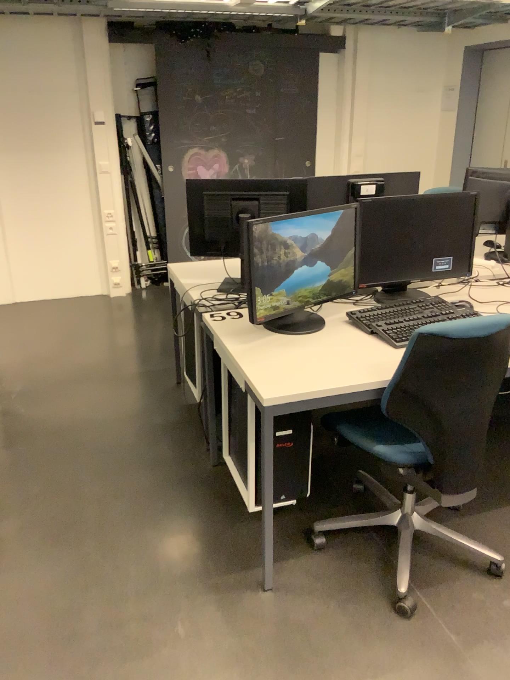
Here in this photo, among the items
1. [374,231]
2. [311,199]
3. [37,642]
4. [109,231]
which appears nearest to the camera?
[37,642]

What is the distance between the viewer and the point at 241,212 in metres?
2.56

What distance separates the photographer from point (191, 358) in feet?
9.63

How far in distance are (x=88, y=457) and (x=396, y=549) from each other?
143 centimetres

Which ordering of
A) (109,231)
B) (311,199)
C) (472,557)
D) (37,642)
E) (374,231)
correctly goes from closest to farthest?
1. (37,642)
2. (472,557)
3. (374,231)
4. (311,199)
5. (109,231)

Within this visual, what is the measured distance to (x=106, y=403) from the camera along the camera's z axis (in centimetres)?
313

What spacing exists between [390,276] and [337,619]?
133 cm

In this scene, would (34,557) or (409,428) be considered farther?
(34,557)

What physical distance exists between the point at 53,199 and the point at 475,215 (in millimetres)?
3377

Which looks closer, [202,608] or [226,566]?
[202,608]

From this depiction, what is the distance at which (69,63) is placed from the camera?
172 inches

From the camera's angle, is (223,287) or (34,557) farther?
(223,287)

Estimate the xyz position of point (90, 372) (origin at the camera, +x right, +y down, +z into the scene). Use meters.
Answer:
(-1.02, 0.24, 3.52)

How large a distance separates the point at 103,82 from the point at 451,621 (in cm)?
429

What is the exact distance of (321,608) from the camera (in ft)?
6.00

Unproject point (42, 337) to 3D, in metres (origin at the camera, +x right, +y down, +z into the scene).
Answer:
(-1.52, 0.03, 4.08)

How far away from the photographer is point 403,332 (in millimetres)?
2123

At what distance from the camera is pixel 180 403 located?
3.10 meters

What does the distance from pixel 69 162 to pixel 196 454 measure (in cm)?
302

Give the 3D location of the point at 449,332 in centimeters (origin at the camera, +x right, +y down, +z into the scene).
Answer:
(56, 0, 162)

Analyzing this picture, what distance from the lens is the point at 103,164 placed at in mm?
4605

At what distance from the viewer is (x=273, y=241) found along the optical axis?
199cm

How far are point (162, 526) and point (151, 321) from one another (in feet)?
7.77
